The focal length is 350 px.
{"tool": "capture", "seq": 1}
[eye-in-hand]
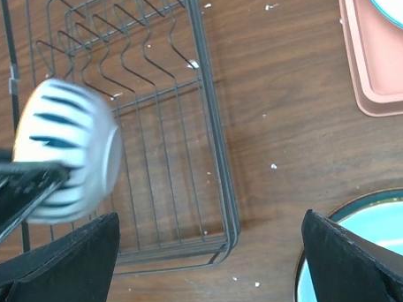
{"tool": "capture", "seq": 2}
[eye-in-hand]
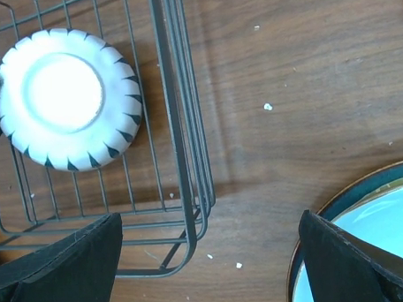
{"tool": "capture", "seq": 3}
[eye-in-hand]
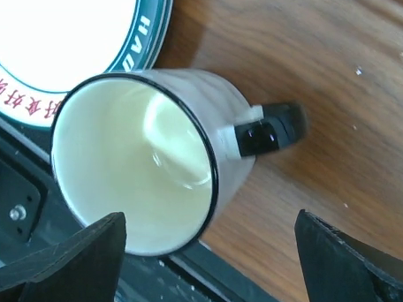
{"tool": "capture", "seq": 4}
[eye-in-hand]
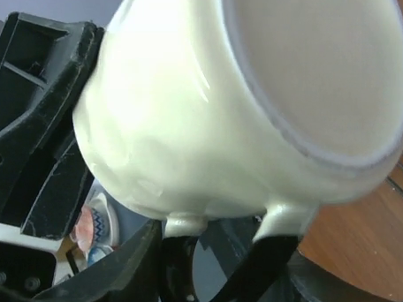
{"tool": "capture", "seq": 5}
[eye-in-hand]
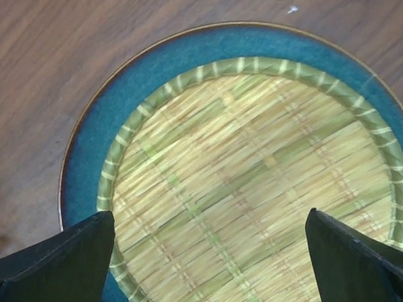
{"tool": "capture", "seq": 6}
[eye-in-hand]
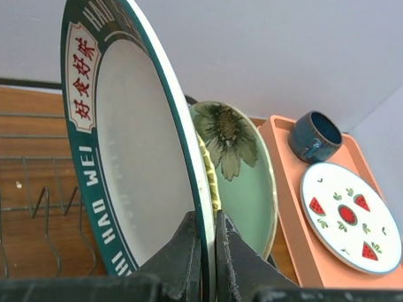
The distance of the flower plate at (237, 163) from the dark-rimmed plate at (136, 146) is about 13.1 centimeters.
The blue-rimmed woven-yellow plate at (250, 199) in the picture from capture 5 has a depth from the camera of 20.5 centimeters.
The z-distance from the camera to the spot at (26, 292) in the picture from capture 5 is 7.9 centimeters.
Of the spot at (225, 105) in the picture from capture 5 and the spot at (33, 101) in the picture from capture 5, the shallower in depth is the spot at (225, 105) in the picture from capture 5.
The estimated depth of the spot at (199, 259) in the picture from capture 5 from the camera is 21.0 centimeters.
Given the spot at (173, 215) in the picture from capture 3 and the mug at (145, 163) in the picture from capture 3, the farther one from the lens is the mug at (145, 163) in the picture from capture 3.
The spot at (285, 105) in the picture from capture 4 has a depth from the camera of 7.1 centimeters.
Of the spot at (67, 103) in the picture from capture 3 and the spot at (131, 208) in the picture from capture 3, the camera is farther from the spot at (131, 208) in the picture from capture 3.
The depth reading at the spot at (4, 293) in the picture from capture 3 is 6.3 centimeters.
